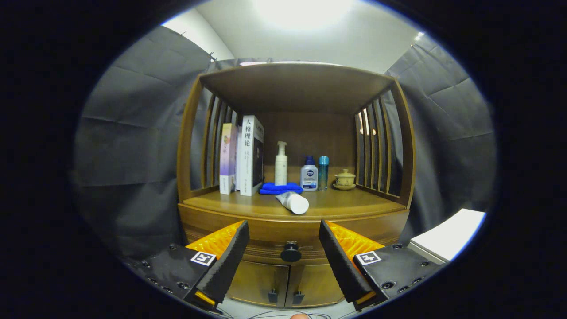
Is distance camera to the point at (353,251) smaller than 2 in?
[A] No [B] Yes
A
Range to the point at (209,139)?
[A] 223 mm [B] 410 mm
B
